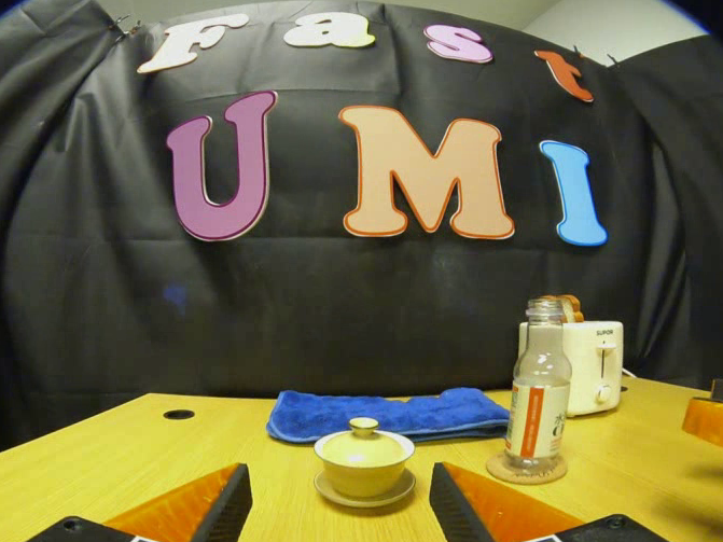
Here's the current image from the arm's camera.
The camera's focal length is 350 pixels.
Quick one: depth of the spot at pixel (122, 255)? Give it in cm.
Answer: 58.5cm
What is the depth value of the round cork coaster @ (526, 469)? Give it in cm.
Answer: 25.5cm
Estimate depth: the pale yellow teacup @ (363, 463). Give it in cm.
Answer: 22.3cm
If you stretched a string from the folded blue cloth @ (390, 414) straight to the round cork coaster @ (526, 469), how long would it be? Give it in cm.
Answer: 19.6cm
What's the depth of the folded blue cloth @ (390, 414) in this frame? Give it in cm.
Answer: 40.4cm
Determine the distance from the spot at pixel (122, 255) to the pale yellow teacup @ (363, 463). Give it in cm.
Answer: 64.7cm
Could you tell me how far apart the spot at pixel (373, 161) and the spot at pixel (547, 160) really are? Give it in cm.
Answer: 40.6cm
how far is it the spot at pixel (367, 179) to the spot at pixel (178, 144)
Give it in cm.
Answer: 40.1cm
